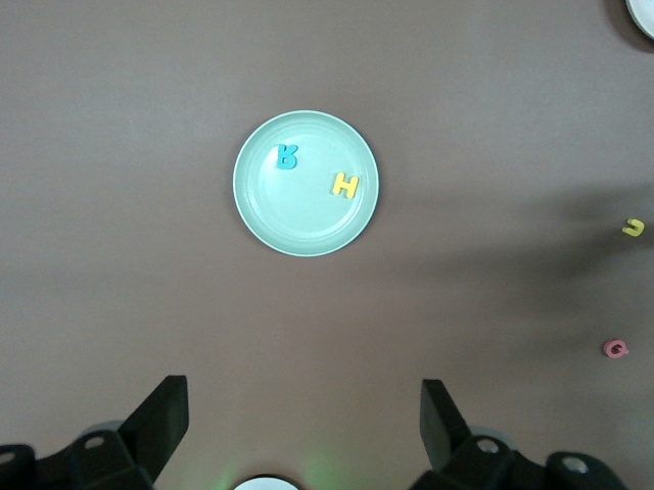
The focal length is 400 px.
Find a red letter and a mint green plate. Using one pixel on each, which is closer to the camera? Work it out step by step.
Red letter: at (613, 348), depth ≈ 65.4 cm
Mint green plate: at (306, 229), depth ≈ 57.9 cm
Depths: 57.9 < 65.4
Closer to the camera: mint green plate
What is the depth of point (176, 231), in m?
0.58
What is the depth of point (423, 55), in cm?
53.7
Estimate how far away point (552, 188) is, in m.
0.59
